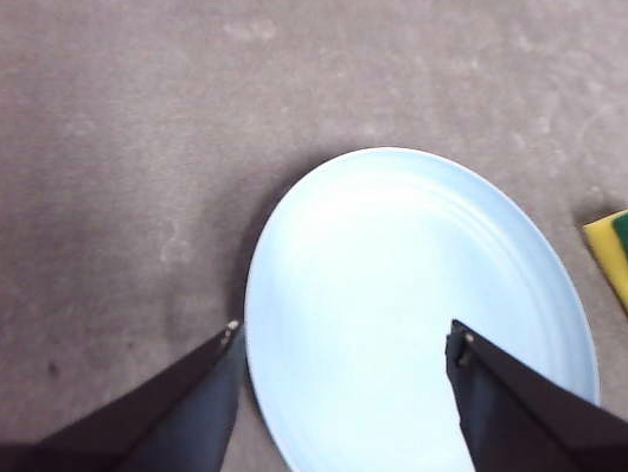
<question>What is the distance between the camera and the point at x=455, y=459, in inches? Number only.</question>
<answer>10.5</answer>
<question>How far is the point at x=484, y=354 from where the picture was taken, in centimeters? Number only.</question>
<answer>10.7</answer>
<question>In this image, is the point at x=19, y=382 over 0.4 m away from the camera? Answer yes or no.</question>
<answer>no</answer>
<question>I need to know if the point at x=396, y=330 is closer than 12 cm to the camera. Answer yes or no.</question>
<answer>no</answer>
